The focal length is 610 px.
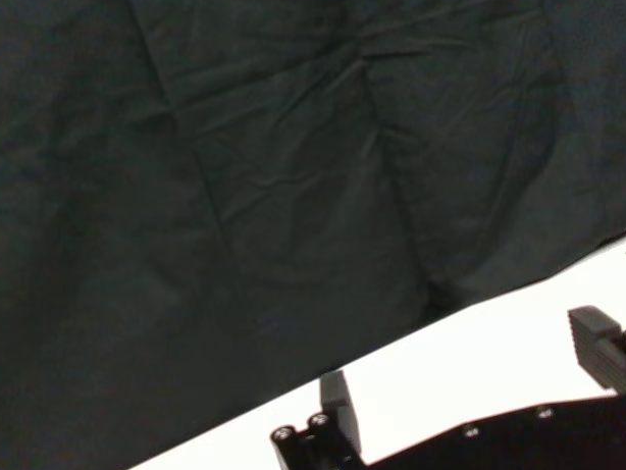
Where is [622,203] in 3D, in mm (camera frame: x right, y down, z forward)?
(302, -31, 602)

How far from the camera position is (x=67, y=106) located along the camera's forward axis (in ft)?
1.448

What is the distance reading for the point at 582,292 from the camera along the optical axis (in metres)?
0.534

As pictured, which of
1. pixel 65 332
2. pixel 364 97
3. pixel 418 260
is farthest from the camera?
pixel 418 260

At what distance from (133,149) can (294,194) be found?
0.133 meters

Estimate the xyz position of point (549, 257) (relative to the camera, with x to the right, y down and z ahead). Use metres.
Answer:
(0.226, 0.022, 0.589)

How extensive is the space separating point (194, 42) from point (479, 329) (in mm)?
334

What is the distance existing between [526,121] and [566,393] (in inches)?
10.49

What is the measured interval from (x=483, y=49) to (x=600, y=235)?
0.716 ft

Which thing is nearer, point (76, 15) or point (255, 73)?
point (76, 15)

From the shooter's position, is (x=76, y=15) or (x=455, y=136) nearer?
(x=76, y=15)

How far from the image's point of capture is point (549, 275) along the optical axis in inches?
23.22

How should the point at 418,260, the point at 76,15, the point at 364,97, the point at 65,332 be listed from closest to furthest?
the point at 76,15
the point at 65,332
the point at 364,97
the point at 418,260

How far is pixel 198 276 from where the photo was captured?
0.496 metres

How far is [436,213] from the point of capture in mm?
574

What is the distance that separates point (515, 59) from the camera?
55.1 centimetres

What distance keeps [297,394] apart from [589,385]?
0.804 ft

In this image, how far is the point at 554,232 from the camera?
1.930ft

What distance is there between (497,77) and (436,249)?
16.4cm

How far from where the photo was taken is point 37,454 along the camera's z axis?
0.475 metres

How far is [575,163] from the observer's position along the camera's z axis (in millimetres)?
585

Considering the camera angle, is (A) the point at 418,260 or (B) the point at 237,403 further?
(A) the point at 418,260

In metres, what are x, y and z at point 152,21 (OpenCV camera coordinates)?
(-0.116, -0.153, 0.450)
